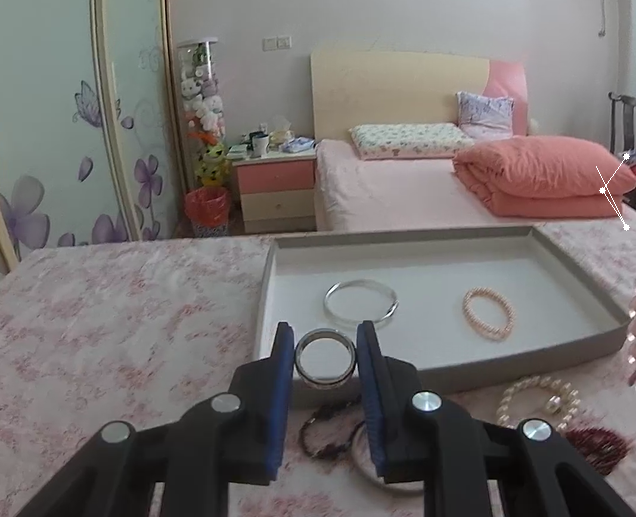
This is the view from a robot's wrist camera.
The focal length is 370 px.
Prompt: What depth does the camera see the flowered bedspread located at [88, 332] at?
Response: 317 mm.

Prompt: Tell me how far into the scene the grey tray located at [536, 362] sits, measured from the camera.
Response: 235 mm.

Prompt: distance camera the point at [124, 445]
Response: 64 mm.

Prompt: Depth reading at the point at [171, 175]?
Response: 2089 mm.

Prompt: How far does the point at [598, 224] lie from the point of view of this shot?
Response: 475 mm.

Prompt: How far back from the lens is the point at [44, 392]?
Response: 242 mm.

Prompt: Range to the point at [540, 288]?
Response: 346 mm.

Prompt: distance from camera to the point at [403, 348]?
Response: 293 mm.

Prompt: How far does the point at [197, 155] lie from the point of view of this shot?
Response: 2077 mm.

